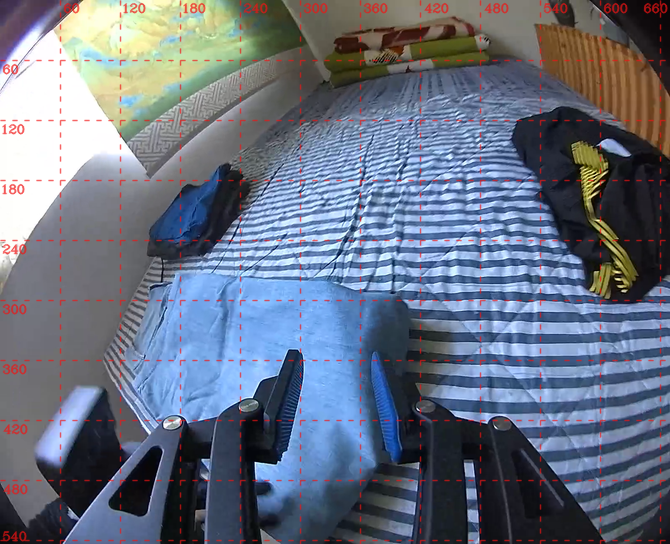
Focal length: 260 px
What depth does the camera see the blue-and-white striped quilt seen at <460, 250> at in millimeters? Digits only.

257

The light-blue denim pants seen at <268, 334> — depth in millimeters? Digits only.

260

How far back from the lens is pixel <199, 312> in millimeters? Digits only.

330

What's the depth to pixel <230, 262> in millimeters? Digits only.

439

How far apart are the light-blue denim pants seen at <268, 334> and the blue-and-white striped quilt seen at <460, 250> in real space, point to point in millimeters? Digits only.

224

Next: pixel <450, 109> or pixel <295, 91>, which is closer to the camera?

pixel <450, 109>

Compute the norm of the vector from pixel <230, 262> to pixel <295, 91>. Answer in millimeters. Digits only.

1267

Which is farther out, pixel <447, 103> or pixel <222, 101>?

pixel <222, 101>

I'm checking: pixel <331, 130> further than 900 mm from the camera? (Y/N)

N

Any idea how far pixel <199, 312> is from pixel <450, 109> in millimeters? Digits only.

644

